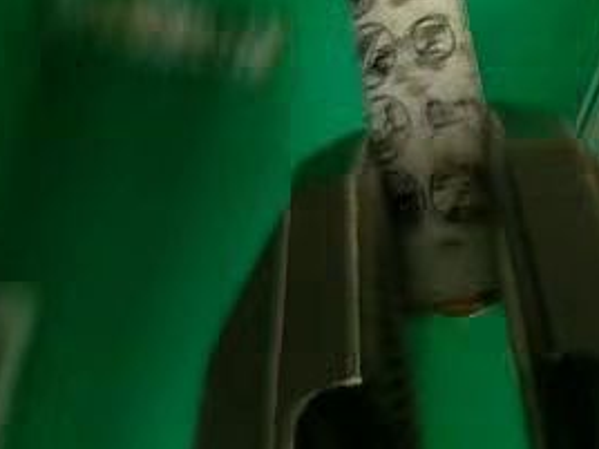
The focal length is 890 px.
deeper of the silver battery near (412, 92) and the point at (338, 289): silver battery near (412, 92)
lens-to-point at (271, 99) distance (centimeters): 18.9
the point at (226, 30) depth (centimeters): 18.5
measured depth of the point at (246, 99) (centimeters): 18.8
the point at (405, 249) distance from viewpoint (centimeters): 9.5
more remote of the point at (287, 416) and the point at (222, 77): point at (222, 77)
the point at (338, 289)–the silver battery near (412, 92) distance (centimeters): 3.3
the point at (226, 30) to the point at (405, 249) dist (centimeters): 10.4
